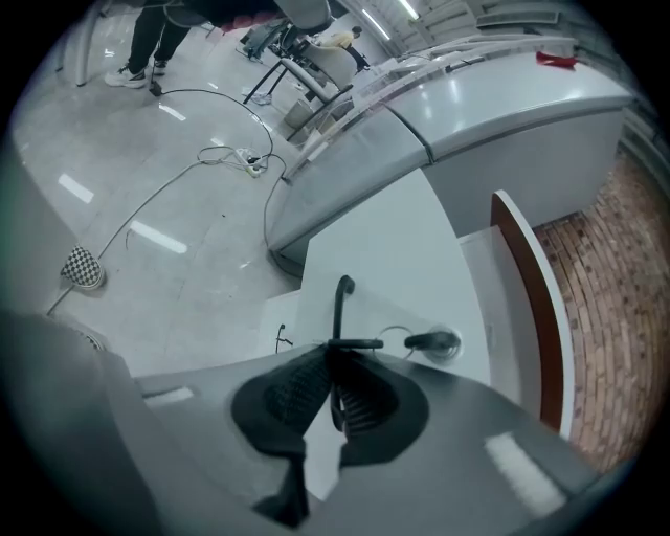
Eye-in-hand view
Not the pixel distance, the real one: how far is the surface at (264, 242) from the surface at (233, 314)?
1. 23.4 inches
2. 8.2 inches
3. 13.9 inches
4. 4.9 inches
3
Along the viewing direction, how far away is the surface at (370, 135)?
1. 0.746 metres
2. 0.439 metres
2
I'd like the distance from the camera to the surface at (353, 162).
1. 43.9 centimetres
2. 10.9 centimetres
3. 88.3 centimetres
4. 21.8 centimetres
1
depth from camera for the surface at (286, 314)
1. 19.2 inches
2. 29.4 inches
1
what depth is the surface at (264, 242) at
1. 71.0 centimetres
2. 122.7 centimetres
1
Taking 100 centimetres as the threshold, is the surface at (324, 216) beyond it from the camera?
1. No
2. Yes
1
